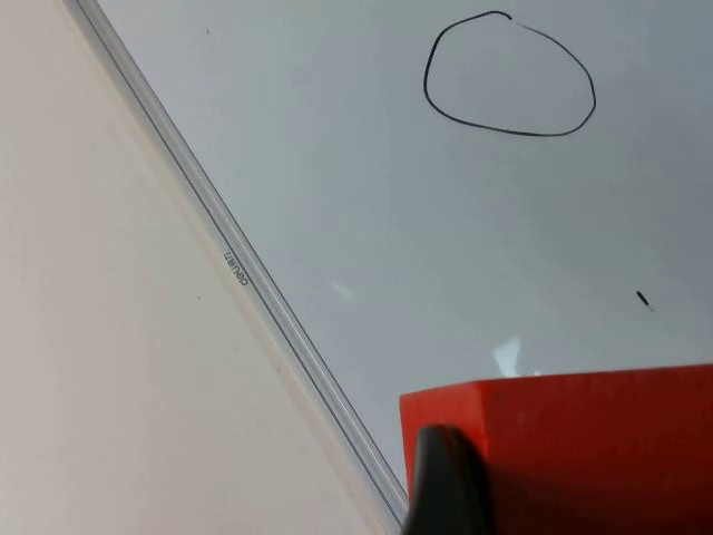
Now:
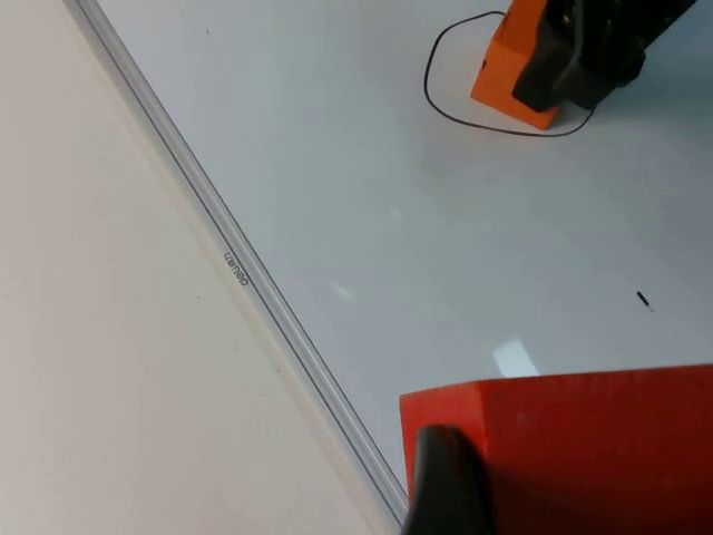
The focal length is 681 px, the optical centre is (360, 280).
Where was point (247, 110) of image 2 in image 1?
[247, 111]
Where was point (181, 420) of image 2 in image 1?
[180, 420]
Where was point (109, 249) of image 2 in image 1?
[109, 248]
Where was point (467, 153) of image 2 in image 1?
[467, 153]
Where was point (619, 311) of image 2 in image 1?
[619, 311]
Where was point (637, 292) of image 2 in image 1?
[637, 292]
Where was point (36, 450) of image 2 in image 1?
[35, 450]
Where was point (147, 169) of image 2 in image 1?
[147, 169]
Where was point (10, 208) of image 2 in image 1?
[10, 208]
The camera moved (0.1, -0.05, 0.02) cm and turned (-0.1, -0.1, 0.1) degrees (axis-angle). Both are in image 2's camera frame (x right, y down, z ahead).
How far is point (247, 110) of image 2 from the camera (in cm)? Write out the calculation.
Match in image 1: (247, 111)
Lens distortion: small
With the camera's turn undone = (247, 111) rotated by (0.1, 0.1, -0.1) degrees = (248, 110)
Disparity in x = 248 − 247 = 1 px, too small to triangulate
Depth ≈ 41.4 cm
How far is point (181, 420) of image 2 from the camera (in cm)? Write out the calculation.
Match in image 1: (180, 420)
Lens distortion: small
With the camera's turn undone = (180, 420) rotated by (0.1, 0.1, -0.1) degrees = (182, 419)
Disparity in x = 182 − 181 = 1 px, too small to triangulate
Depth ≈ 34.8 cm
